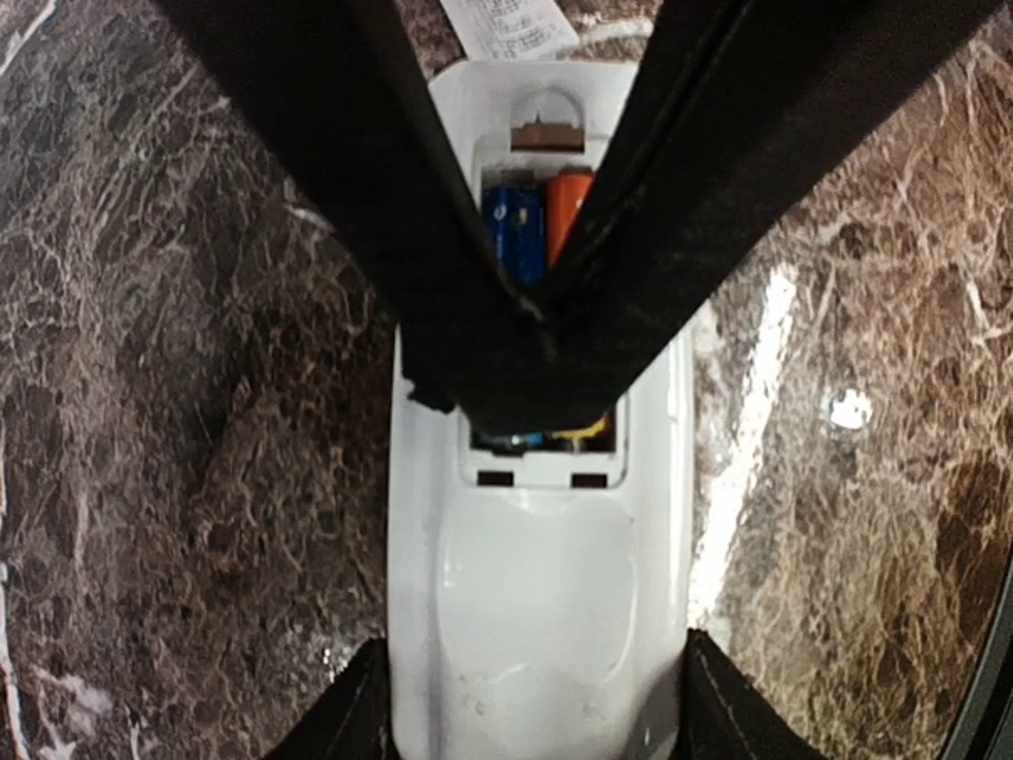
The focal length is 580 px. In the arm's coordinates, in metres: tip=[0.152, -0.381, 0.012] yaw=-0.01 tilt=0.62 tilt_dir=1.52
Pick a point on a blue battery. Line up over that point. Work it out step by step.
Blue battery: at (513, 209)
Spot straight below the gripper: (537, 664)
Error right in the image ≈ -0.003 m
Error up in the image ≈ 0.076 m
Image right, in the arm's axes = (cos(yaw), sin(yaw)) = (cos(-0.01), sin(-0.01)) = (1.000, -0.010)
Image up, in the arm's axes = (-sin(yaw), cos(yaw)) = (0.010, 1.000)
Move = error right * image right + error up * image up = -0.003 * (1.000, -0.010) + 0.076 * (0.010, 1.000) = (-0.002, 0.076) m
New position = tip + move = (0.152, -0.381) + (-0.002, 0.076) = (0.150, -0.305) m
Length of the move = sqrt((-0.002)^2 + 0.076^2) = 0.076 m
Lined up before moving (within 0.02 m)? 0.076 >= 0.02, so no
